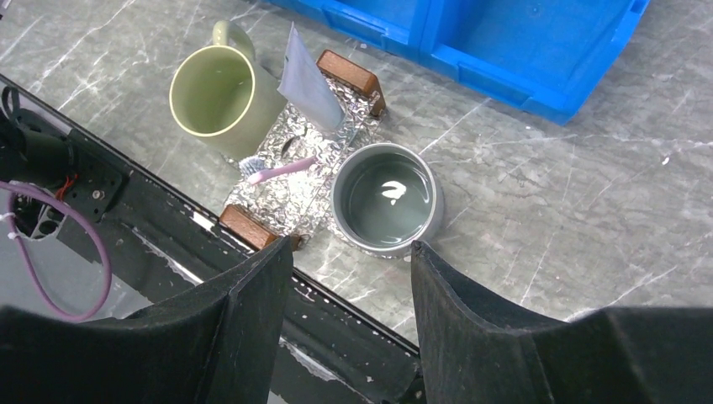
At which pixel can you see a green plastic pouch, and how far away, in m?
not found

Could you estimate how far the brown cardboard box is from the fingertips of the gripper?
no brown cardboard box in view

